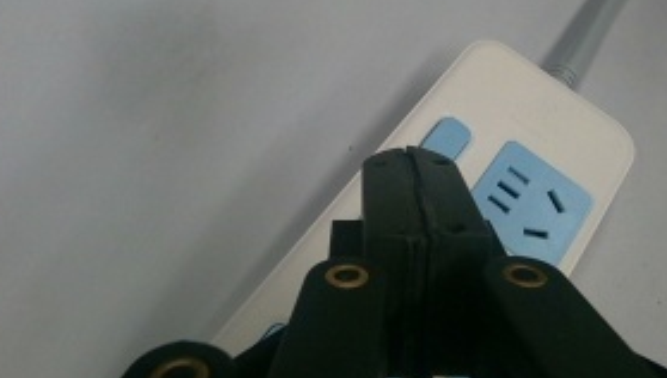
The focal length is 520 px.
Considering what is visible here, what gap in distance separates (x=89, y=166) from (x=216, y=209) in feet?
0.155

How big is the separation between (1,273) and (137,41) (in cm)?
9.6

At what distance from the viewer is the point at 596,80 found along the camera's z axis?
220 millimetres

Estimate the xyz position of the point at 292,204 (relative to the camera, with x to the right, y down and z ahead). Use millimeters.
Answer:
(-14, 5, 188)

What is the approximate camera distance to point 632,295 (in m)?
0.187

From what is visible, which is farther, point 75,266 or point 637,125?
point 637,125

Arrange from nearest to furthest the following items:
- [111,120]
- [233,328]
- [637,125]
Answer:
[233,328] < [111,120] < [637,125]

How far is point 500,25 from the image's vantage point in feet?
0.743

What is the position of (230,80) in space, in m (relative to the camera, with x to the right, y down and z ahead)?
(-0.040, -0.043, 0.203)

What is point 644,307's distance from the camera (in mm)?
186

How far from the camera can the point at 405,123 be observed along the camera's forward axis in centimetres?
17.1

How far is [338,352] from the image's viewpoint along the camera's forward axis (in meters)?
0.057

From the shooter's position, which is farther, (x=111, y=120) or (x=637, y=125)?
(x=637, y=125)

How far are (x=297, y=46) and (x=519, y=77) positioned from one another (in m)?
0.089

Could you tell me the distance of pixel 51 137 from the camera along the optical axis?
0.618ft

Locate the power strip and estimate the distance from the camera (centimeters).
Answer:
[519,159], 17.0 centimeters

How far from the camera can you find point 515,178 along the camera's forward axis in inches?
6.58

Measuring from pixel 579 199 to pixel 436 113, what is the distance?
0.179 feet
